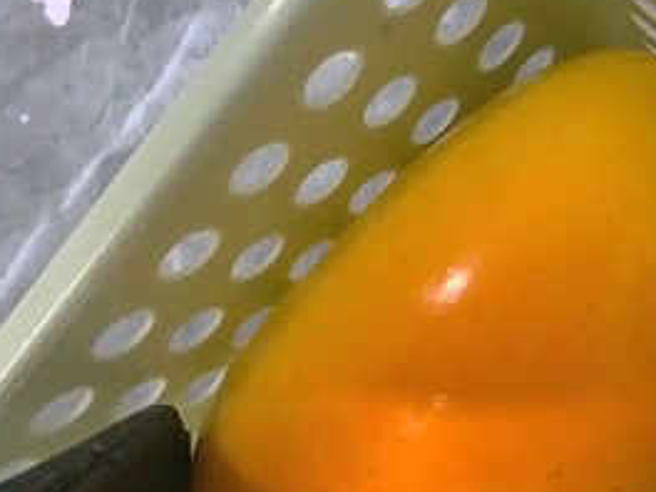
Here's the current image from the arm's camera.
Out of the point at x=11, y=83 and the point at x=493, y=473, which one is the farther away?
1: the point at x=11, y=83 2: the point at x=493, y=473
1: the point at x=11, y=83
distance from the point at x=619, y=485 to the point at x=167, y=232?
1: 7 centimetres 2: 9 centimetres
1: 7 centimetres
Given the point at x=18, y=43 and the point at x=108, y=460, return the one closer to the camera.
1: the point at x=108, y=460 2: the point at x=18, y=43
1: the point at x=108, y=460
